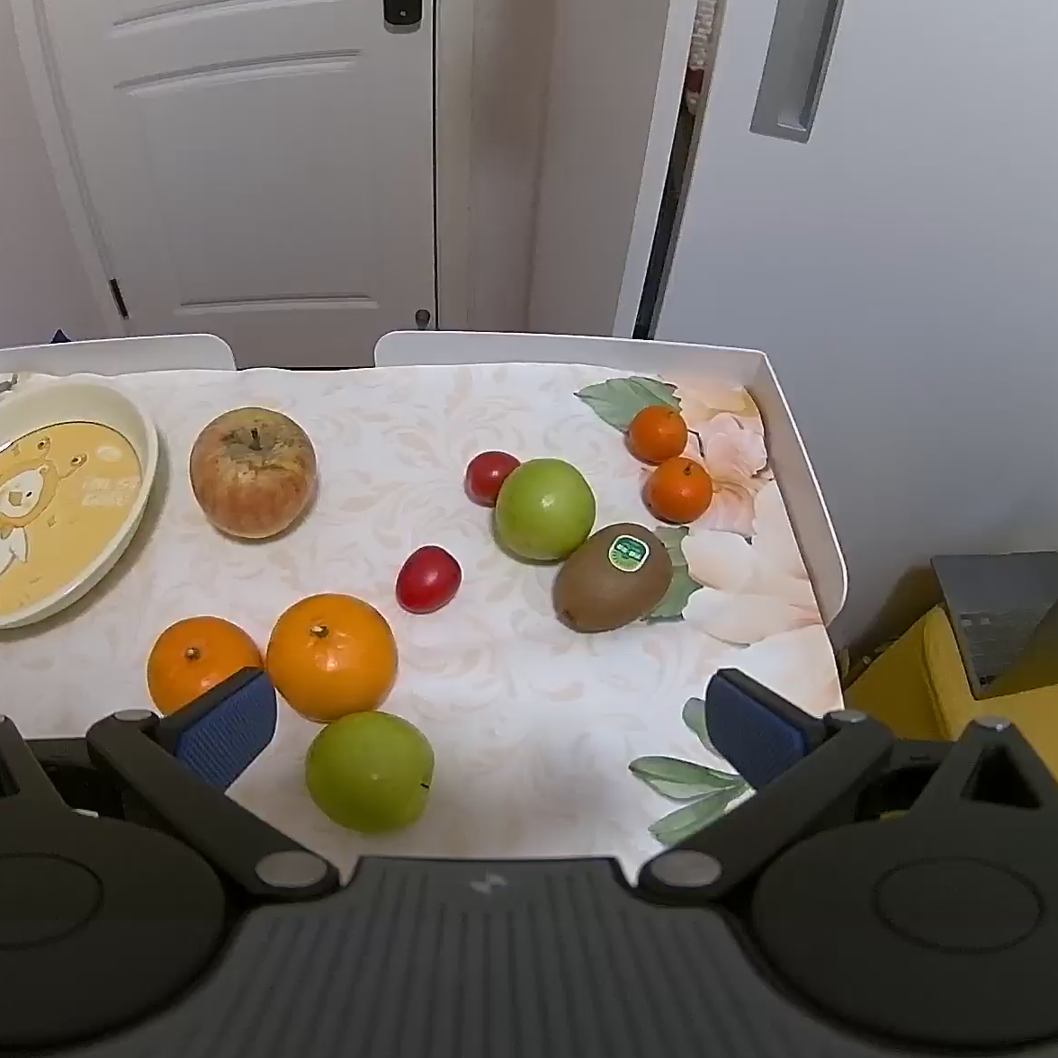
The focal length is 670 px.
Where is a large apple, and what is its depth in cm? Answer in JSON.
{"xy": [254, 483], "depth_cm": 33.0}
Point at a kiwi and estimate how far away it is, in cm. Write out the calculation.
Pixel: (614, 578)
Edges: (566, 626), (659, 537)
Size in the image = √((659 − 566)² + (626 − 537)²) = 129 px
Actual size ≈ 6.6 cm
Distance from the camera = focal length × actual size ÷ size in the image = 670 × 6.6 ÷ 129 = 34.3 cm
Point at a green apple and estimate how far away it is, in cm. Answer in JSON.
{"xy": [371, 771], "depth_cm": 25.4}
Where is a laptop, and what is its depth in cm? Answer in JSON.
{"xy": [1045, 621], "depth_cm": 52.5}
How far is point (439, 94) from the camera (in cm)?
103.6
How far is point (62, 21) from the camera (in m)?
0.81
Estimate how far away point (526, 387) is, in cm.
44.7
